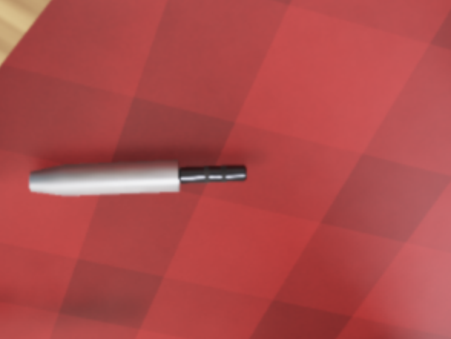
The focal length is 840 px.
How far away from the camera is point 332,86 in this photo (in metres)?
0.16

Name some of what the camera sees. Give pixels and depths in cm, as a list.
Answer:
- plug [128, 177]: 17.0 cm

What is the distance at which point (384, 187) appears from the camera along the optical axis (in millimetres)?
183

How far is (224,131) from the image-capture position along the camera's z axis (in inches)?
6.71

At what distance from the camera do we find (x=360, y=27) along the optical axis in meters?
0.16
